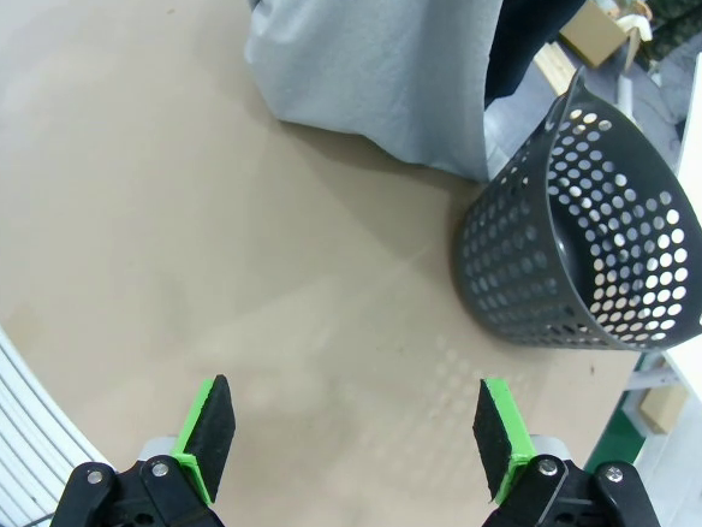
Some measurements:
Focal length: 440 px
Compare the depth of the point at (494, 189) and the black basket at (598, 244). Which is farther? The black basket at (598, 244).
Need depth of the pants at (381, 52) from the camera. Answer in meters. 0.368 m.
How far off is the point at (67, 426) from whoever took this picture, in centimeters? 34.3 cm.
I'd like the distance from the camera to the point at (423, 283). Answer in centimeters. 48.0 cm.
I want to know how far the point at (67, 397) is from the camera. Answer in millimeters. 350 mm.
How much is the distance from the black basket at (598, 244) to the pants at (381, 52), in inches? 15.0 in.
